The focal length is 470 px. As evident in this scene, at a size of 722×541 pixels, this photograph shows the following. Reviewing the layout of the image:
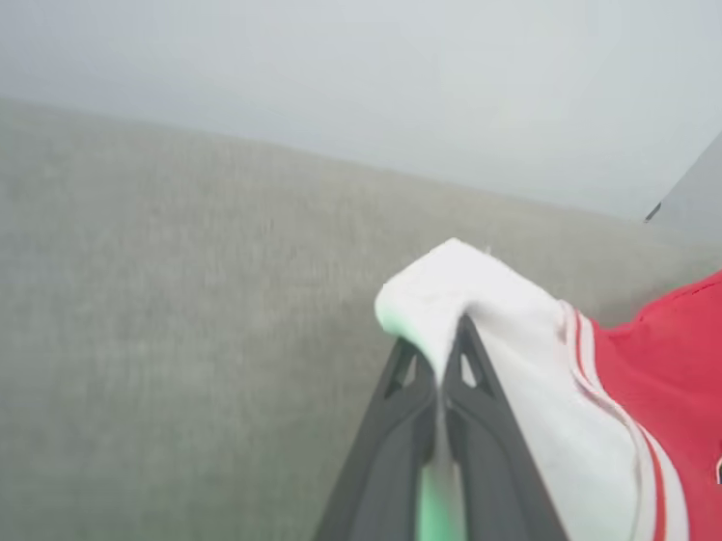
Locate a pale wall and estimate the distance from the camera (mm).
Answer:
[406, 30], 474 mm

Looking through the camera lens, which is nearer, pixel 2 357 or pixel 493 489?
pixel 493 489

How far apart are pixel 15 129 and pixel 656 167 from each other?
26.95 inches

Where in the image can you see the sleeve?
(494, 299)

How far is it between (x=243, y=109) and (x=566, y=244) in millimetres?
373

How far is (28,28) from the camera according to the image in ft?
1.537

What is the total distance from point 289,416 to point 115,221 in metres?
0.117

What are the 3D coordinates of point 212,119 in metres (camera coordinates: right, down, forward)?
(-0.154, -0.161, 0.538)

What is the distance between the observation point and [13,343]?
175 millimetres

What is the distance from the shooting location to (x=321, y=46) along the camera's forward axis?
1.588ft

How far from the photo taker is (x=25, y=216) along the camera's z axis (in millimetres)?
214

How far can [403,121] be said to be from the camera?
1.790 feet

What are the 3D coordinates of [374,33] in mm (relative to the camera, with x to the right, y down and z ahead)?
(14, -235, 476)

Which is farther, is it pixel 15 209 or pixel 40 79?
pixel 40 79

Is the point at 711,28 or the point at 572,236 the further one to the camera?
the point at 711,28

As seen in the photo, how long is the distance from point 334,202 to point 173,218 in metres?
0.082

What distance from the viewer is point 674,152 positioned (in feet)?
1.955

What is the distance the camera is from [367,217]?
271 mm

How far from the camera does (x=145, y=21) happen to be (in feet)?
1.528
